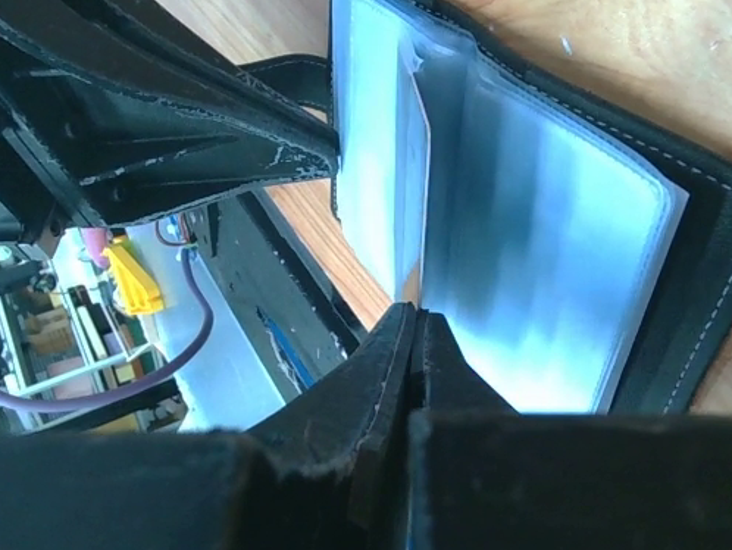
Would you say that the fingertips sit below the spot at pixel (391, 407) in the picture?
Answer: No.
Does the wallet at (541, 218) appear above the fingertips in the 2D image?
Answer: Yes.
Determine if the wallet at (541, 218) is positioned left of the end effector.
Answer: no
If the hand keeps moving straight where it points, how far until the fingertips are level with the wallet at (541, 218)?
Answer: The forward distance from the fingertips along the gripper's axis to the wallet at (541, 218) is 1.3 cm.
